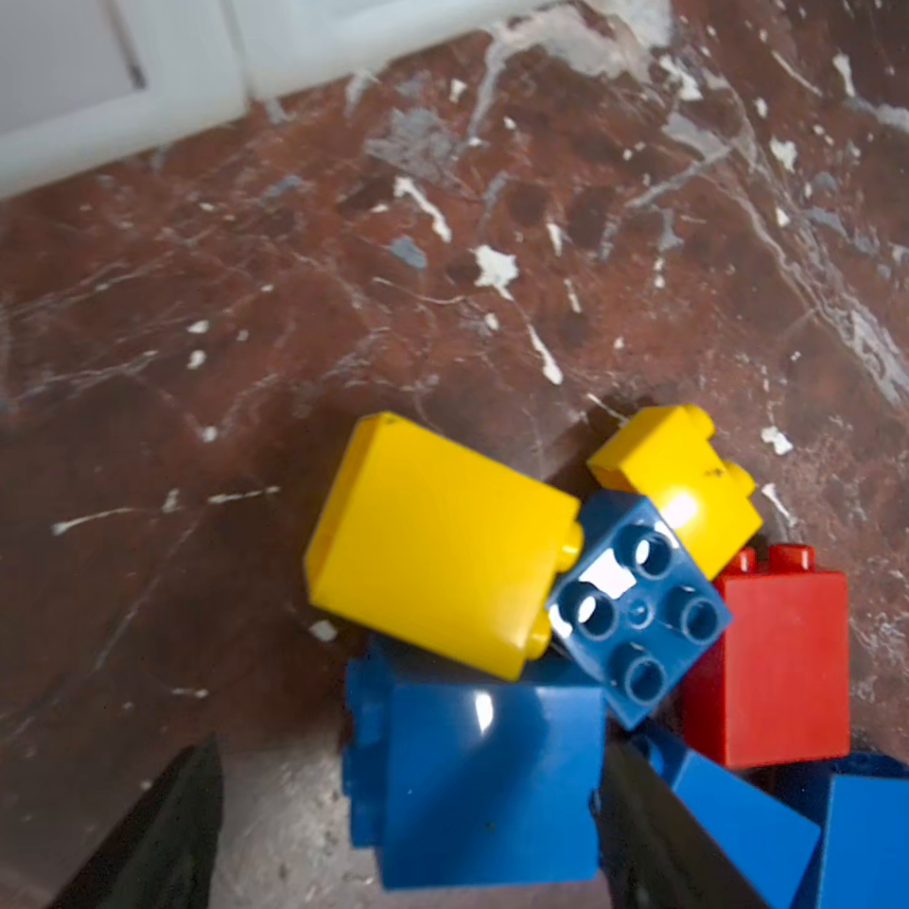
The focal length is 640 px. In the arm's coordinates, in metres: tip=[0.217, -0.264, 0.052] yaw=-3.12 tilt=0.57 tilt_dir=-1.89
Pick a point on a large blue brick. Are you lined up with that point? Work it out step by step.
Large blue brick: at (479, 777)
Spot straight below the gripper: (394, 747)
Error right in the image: about 0.015 m
Error up in the image: about -0.005 m
Image right, in the arm's axes = (cos(yaw), sin(yaw)) = (cos(-3.12), sin(-3.12)) = (-1.000, -0.022)
Image up, in the arm's axes = (-sin(yaw), cos(yaw)) = (0.022, -1.000)
Move = error right * image right + error up * image up = 0.015 * (-1.000, -0.022) + (-0.005) * (0.022, -1.000) = (-0.015, 0.005) m
Target = tip + move = (0.217, -0.264) + (-0.015, 0.005) = (0.202, -0.259) m
Length of the move = sqrt((-0.015)^2 + 0.005^2) = 0.016 m
Lined up (within 0.02 m)? 0.016 < 0.02, so yes
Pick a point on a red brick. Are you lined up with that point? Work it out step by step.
Red brick: at (773, 670)
Spot straight below the gripper: (394, 747)
Error right in the image: about 0.087 m
Error up in the image: about 0.001 m
Image right, in the arm's axes = (cos(yaw), sin(yaw)) = (cos(-3.12), sin(-3.12)) = (-1.000, -0.022)
Image up, in the arm's axes = (-sin(yaw), cos(yaw)) = (0.022, -1.000)
Move = error right * image right + error up * image up = 0.087 * (-1.000, -0.022) + 0.001 * (0.022, -1.000) = (-0.087, -0.003) m
Target = tip + move = (0.217, -0.264) + (-0.087, -0.003) = (0.130, -0.267) m
Length of the move = sqrt((-0.087)^2 + (-0.003)^2) = 0.087 m
Lined up (within 0.02 m)? 0.087 >= 0.02, so no
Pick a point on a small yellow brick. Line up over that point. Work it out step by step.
Small yellow brick: at (677, 475)
Spot straight below the gripper: (394, 747)
Error right in the image: about 0.064 m
Error up in the image: about 0.042 m
Image right, in the arm's axes = (cos(yaw), sin(yaw)) = (cos(-3.12), sin(-3.12)) = (-1.000, -0.022)
Image up, in the arm's axes = (-sin(yaw), cos(yaw)) = (0.022, -1.000)
Move = error right * image right + error up * image up = 0.064 * (-1.000, -0.022) + 0.042 * (0.022, -1.000) = (-0.063, -0.043) m
Target = tip + move = (0.217, -0.264) + (-0.063, -0.043) = (0.154, -0.307) m
Length of the move = sqrt((-0.063)^2 + (-0.043)^2) = 0.076 m
Lined up to begin with (within 0.02 m)? 0.076 >= 0.02, so no
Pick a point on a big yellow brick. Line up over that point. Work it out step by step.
Big yellow brick: at (438, 552)
Spot straight below the gripper: (394, 747)
Error right in the image: about 0.008 m
Error up in the image: about 0.030 m
Image right, in the arm's axes = (cos(yaw), sin(yaw)) = (cos(-3.12), sin(-3.12)) = (-1.000, -0.022)
Image up, in the arm's axes = (-sin(yaw), cos(yaw)) = (0.022, -1.000)
Move = error right * image right + error up * image up = 0.008 * (-1.000, -0.022) + 0.030 * (0.022, -1.000) = (-0.007, -0.030) m
Target = tip + move = (0.217, -0.264) + (-0.007, -0.030) = (0.210, -0.294) m
Length of the move = sqrt((-0.007)^2 + (-0.030)^2) = 0.031 m
Lined up to begin with (within 0.02 m)? 0.031 >= 0.02, so no
